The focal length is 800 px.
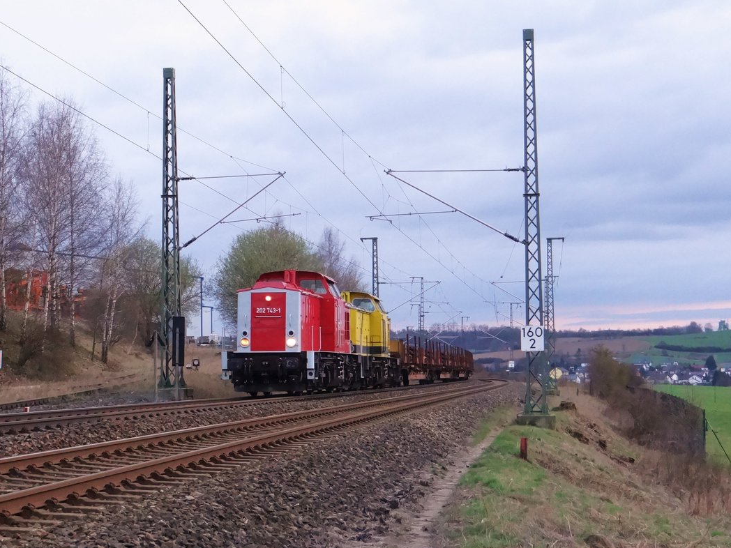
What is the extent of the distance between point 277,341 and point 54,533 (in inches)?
728

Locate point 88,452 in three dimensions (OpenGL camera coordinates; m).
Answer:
(-3.75, -2.41, -10.69)

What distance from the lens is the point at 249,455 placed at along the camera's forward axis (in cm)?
1192

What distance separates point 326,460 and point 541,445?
6.80m

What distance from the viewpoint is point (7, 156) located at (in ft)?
113

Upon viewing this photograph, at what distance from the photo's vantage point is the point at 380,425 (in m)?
17.4

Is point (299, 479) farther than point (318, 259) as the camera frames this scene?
No

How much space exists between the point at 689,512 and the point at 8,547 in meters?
11.5

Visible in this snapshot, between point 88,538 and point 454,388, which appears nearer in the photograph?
point 88,538

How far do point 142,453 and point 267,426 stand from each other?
16.0 ft

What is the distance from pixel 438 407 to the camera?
24360 millimetres

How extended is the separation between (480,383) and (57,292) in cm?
2767

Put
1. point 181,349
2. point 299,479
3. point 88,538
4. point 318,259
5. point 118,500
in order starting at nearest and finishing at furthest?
point 88,538, point 118,500, point 299,479, point 181,349, point 318,259

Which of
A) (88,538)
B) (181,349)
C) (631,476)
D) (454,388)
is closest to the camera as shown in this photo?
(88,538)

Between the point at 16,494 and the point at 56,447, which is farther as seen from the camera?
the point at 56,447

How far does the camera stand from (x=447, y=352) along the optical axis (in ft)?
188

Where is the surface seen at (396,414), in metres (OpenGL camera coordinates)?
(0.81, -3.66, -20.77)

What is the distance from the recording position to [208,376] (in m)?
35.8

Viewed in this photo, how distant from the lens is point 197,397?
2799 cm

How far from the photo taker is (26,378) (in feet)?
110

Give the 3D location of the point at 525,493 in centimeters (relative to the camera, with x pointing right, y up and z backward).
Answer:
(213, -292, -1063)

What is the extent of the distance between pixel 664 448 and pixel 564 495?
23.6 meters

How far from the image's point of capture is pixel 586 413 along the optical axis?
1332 inches
